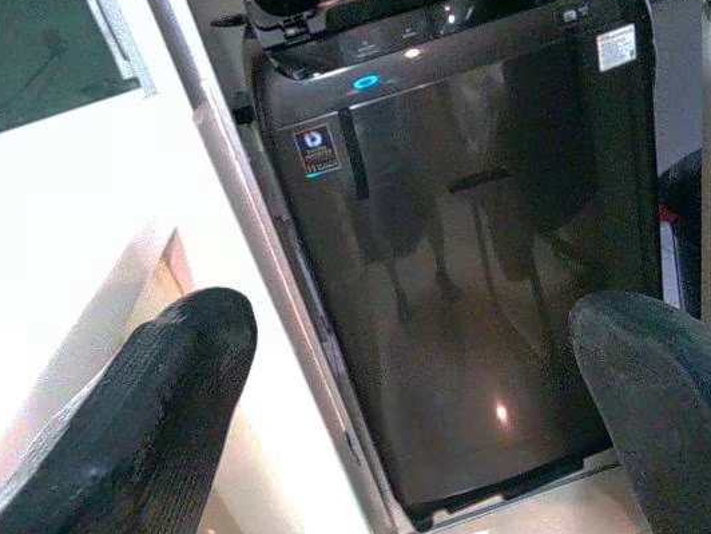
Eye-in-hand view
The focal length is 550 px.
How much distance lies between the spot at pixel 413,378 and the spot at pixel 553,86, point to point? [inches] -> 19.1
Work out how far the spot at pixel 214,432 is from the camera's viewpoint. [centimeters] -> 8.4
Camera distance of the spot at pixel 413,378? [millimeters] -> 876
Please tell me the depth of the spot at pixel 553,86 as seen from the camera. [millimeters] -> 721
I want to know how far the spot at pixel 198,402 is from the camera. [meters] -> 0.077
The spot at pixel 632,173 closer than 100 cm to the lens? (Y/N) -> Y
